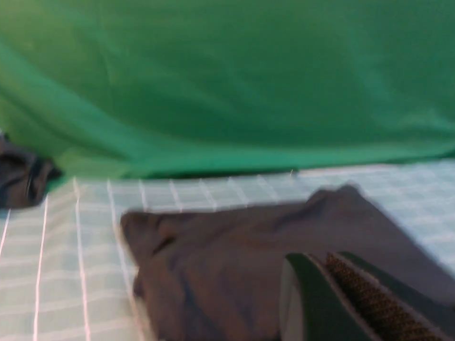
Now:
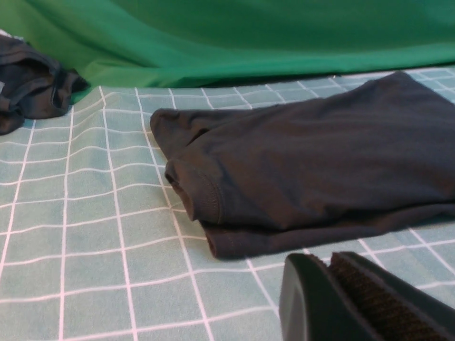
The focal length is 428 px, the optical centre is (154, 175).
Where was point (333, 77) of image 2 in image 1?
[291, 172]
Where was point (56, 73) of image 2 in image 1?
[32, 166]
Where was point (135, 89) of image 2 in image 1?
[108, 182]
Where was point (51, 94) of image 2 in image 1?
[26, 187]
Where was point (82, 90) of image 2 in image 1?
[57, 179]
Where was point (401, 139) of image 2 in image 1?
hidden
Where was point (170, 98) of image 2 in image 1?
[140, 192]
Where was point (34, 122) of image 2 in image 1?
[9, 212]
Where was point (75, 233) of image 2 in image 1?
out of view
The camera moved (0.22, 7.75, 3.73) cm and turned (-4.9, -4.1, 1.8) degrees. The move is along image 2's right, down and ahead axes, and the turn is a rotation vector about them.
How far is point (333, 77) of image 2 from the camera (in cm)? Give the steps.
In image 1: (291, 172)
Lens distortion: small
Corrected for the turn = (291, 172) rotated by (4.9, 4.1, -1.8) degrees = (326, 130)
Parallax in y = 130 - 77 = 53 px
Pixels from centre = 130 - 175 = -45 px
Depth = (focal length * move down - pixels from centre * move ahead) / parallax = (428 * 7.75 - (-45) * 3.73) / 53 = (3317 - (-167.85)) / 53 = 3484.85 / 53 = 65.8 cm
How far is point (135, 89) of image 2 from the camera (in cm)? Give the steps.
In image 1: (108, 182)
Lens distortion: small
Corrected for the turn = (108, 182) rotated by (4.9, 4.1, -1.8) degrees = (138, 146)
Parallax in y = 146 - 89 = 57 px
Pixels from centre = 146 - 175 = -29 px
Depth = (focal length * move down - pixels from centre * move ahead) / parallax = (428 * 7.75 - (-29) * 3.73) / 57 = (3317 - (-108.17)) / 57 = 3425.17 / 57 = 60.1 cm
